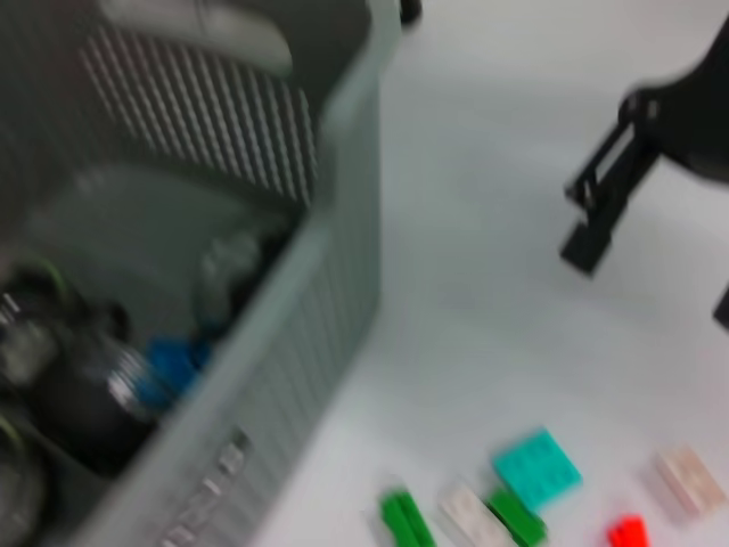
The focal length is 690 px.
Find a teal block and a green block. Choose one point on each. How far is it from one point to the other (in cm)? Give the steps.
Teal block: pixel (535, 467), depth ≈ 32.9 cm
Green block: pixel (525, 527), depth ≈ 31.3 cm
Gap across the image ≈ 2.4 cm
Depth gap = 32.9 − 31.3 = 1.6 cm
Total distance = √(gap across the image² + depth gap²) = √(2.4² + 1.6²) = 2.9 cm
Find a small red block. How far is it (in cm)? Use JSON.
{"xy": [633, 529], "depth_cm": 30.9}
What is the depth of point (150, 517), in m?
0.193
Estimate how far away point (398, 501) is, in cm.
32.8
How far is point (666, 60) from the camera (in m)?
0.463
